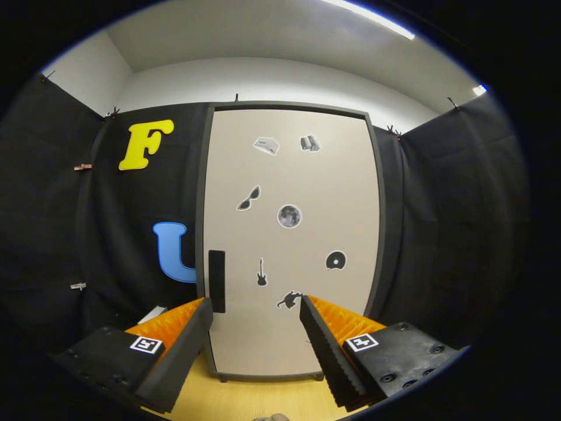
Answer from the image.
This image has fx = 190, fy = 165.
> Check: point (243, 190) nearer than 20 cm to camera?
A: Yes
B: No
B
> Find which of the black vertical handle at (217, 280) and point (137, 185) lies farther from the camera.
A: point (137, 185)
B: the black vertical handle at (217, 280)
A
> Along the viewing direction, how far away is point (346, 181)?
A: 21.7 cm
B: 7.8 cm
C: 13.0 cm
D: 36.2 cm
D
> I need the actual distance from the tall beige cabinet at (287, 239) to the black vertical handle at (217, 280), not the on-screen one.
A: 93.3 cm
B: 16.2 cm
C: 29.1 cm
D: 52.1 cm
B
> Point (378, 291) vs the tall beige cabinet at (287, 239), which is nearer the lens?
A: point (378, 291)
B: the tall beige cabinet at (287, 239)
B
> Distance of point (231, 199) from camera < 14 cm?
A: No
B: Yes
A
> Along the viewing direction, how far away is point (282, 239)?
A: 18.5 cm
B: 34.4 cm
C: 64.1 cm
B
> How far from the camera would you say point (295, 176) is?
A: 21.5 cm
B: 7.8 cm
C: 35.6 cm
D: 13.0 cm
C
